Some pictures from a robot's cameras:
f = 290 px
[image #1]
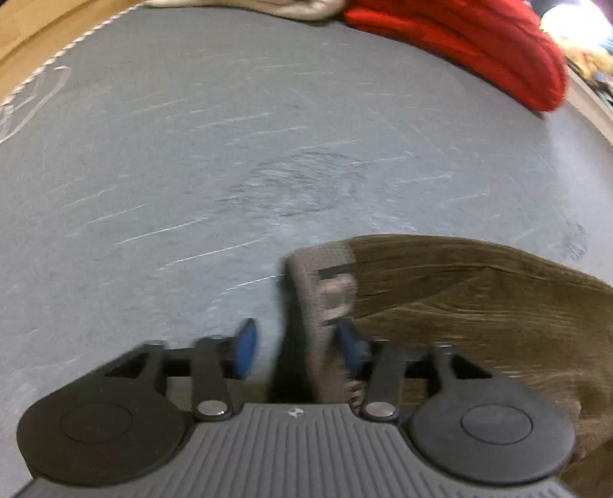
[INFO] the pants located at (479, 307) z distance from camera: 19.1 centimetres.
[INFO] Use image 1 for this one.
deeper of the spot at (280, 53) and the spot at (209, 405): The spot at (280, 53).
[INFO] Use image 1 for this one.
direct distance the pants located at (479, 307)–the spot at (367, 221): 11.9 centimetres.
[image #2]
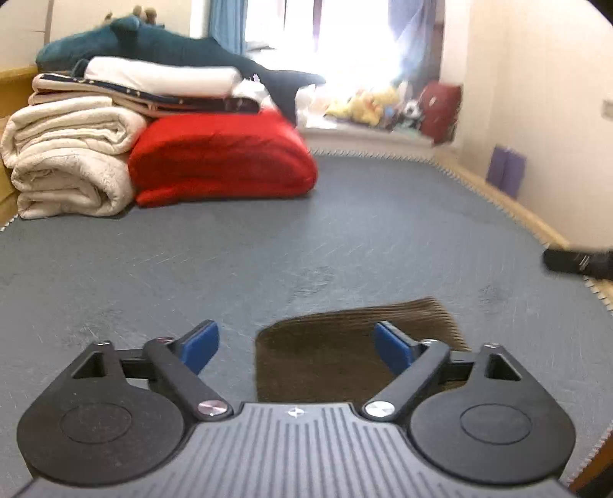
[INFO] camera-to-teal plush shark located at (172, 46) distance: 71.2 centimetres.
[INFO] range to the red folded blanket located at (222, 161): 77.0 centimetres.
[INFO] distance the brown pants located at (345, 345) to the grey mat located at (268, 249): 35.9 centimetres.
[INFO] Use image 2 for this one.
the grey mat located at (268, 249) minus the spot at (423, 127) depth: -80.3 centimetres.
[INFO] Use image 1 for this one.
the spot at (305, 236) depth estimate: 23.0 centimetres.
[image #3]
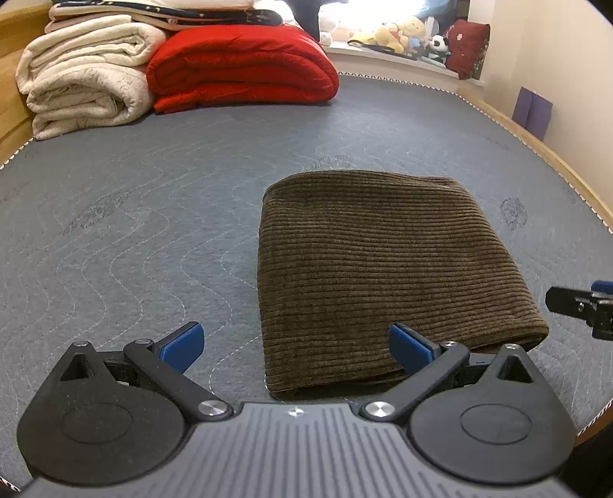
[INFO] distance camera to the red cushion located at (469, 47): 102.8 centimetres.
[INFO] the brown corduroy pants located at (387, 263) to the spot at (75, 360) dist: 26.0 centimetres.
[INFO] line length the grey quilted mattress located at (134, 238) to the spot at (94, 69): 68.8 centimetres.
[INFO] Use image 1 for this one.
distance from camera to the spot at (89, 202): 22.1 centimetres.
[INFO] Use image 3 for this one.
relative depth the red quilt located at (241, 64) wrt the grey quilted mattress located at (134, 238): 29.2 centimetres.
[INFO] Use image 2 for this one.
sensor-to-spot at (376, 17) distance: 152.0 centimetres.
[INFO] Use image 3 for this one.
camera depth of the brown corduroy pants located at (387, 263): 27.3 centimetres.
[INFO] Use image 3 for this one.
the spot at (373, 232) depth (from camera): 29.6 centimetres.
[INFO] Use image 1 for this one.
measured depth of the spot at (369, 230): 24.0 centimetres.
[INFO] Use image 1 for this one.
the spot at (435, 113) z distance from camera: 34.6 centimetres.
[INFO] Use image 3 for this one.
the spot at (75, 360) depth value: 7.1 centimetres.
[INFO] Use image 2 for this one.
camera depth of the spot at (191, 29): 91.8 centimetres.
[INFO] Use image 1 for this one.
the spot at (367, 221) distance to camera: 24.4 centimetres.
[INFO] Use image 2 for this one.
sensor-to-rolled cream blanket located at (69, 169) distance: 63.1 centimetres.
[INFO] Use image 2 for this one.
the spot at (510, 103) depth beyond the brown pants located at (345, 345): 80.0 centimetres.
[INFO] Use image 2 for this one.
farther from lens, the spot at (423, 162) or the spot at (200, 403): The spot at (423, 162).
